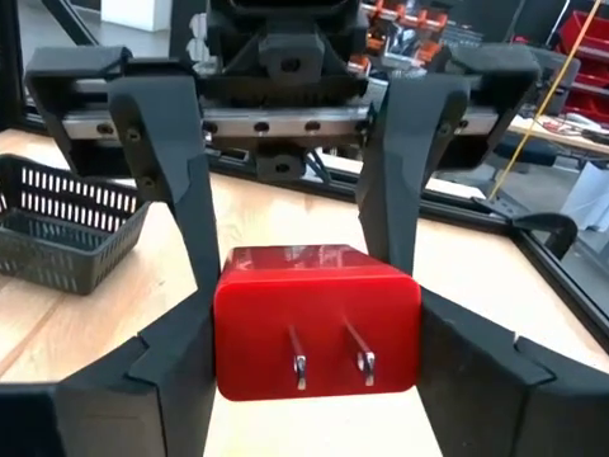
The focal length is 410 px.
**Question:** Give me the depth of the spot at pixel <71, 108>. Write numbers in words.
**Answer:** Fifteen centimetres.

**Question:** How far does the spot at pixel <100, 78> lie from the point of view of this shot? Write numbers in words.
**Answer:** Fourteen centimetres.

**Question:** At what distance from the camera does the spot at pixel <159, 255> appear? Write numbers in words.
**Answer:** Thirty-seven centimetres.

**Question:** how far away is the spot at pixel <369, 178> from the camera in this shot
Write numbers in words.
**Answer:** Fifteen centimetres.

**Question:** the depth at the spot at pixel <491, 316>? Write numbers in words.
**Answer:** Forty-two centimetres.

